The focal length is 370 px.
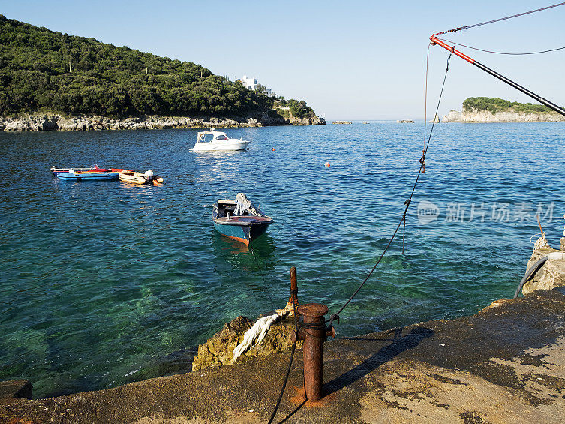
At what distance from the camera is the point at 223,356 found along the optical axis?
6.53m

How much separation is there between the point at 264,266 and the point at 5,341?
7.80m

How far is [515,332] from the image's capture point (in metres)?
6.52

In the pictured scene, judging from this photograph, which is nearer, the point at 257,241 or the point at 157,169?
the point at 257,241

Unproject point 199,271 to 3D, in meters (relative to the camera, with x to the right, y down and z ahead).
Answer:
(-2.97, 2.11, 13.33)

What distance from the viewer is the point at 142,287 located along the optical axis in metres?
11.9

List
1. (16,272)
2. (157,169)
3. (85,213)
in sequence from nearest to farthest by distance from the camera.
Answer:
1. (16,272)
2. (85,213)
3. (157,169)

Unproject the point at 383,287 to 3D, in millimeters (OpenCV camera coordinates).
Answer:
(3196, 2391, 11788)

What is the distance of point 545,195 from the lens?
81.5 feet

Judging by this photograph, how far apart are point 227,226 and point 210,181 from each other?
17.0m

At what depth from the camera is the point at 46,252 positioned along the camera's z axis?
14.7 m

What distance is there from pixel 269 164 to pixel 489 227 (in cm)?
2872

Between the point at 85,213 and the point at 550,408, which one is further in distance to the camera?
the point at 85,213

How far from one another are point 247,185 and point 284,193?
14.6 feet

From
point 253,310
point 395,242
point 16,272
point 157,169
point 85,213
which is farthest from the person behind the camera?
point 157,169

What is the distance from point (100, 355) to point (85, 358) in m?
0.31

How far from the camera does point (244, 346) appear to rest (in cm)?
622

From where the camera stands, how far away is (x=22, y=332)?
9.47 meters

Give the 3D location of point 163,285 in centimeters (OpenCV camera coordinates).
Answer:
(-386, 238, 1210)

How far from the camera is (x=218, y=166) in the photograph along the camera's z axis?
40614 mm

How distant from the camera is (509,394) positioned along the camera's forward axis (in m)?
4.87

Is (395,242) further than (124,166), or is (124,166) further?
(124,166)

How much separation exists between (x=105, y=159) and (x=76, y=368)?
129 feet
